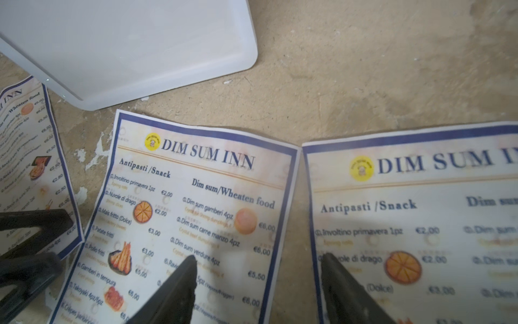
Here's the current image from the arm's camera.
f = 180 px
How far left or right should I steer the arm to line up with the menus @ (197,191)?
Left 4.3 cm
Vertical offset of the menus @ (197,191) w.r.t. gripper axis, gripper frame.
Up 1.5 cm
Quick one: depth of the menus @ (197,191)?
12.4 cm
